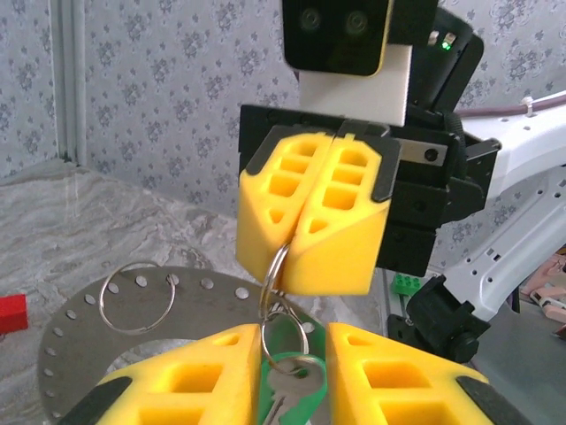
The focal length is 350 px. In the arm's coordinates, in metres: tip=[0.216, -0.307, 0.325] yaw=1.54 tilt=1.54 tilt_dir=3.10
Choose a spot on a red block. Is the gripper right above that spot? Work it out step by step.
Red block: pixel (11, 312)
Where the gripper would land: below the image
Error right in the image: about -0.253 m
Error up in the image: about 0.217 m
Image right, in the arm's axes = (cos(yaw), sin(yaw)) = (cos(1.54), sin(1.54)) = (0.031, 1.000)
Image up, in the arm's axes = (-sin(yaw), cos(yaw)) = (-1.000, 0.031)
Move = error right * image right + error up * image up = -0.253 * (0.031, 1.000) + 0.217 * (-1.000, 0.031) = (-0.225, -0.246) m
Target = tip + move = (0.216, -0.307) + (-0.225, -0.246) = (-0.009, -0.553) m
Distance to move = sqrt((-0.225)^2 + (-0.246)^2) = 0.333 m
Lined up (within 0.02 m)? 0.333 >= 0.02, so no
